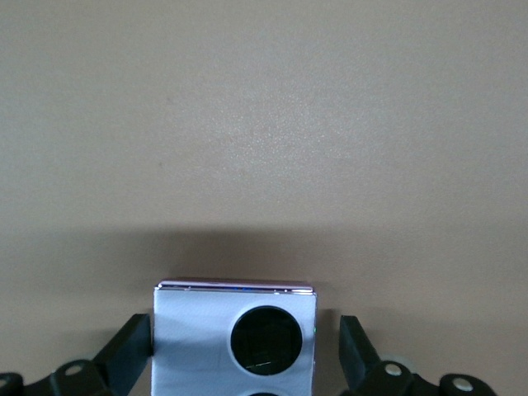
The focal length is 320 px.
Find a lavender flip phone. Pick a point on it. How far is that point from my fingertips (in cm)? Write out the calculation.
Where the fingertips would meet: pixel (246, 322), depth ≈ 16.4 cm
Lavender flip phone: pixel (235, 338), depth ≈ 14.3 cm
Forward = object depth - fingertip depth = 14.3 - 16.4 = -2.1 cm
Right of the fingertips ≈ -0.4 cm
Down from the fingertips ≈ -0.1 cm
Straight-line distance = √(forward² + right² + down²) = √((-2.1)² + (-0.4)² + (-0.1)²) = 2.1 cm
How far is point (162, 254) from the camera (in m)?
0.16
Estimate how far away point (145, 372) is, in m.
0.16
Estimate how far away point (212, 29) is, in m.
0.15
